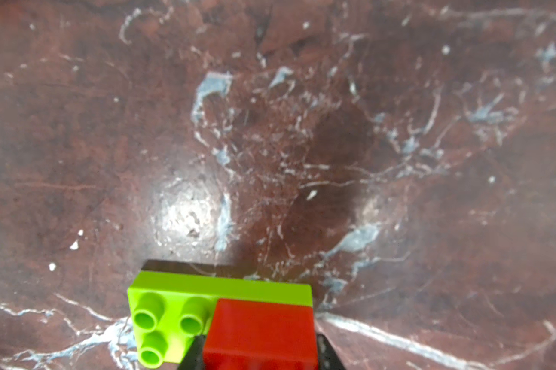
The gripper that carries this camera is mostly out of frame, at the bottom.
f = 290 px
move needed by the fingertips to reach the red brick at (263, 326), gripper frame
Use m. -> Right by 0.001 m, up by 0.012 m, back by 0.002 m
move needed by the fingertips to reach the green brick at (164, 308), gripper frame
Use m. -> Left by 0.034 m, up by 0.005 m, forward by 0.010 m
